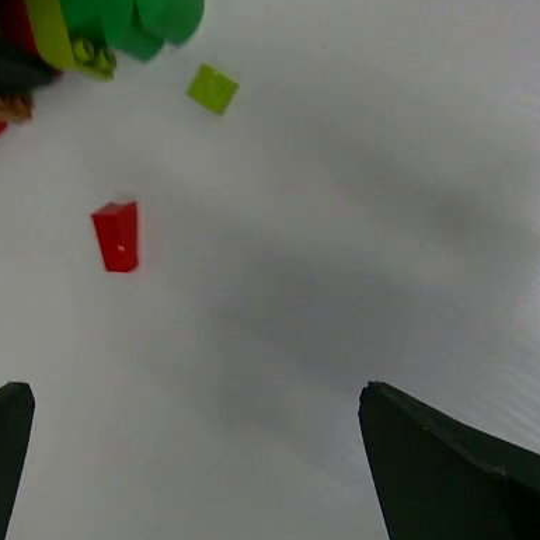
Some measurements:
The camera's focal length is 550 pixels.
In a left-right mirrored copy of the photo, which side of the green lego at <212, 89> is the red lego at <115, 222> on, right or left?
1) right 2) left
1
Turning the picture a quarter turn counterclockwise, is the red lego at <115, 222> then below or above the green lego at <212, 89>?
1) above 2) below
2
